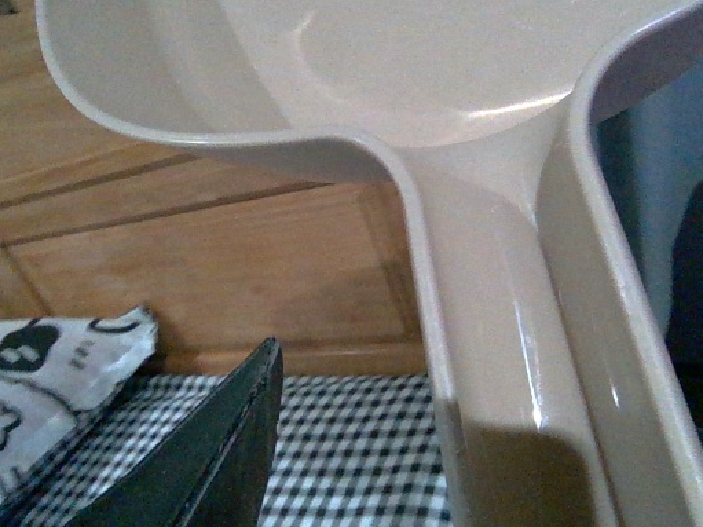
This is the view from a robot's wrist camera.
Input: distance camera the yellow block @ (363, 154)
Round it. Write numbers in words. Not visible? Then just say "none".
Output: none
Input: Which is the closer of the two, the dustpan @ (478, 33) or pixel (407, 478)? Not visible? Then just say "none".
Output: The dustpan @ (478, 33)
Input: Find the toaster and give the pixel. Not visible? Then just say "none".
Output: none
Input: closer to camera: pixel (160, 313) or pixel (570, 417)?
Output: Pixel (570, 417)
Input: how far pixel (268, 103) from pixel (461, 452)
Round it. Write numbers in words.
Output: Fifteen centimetres
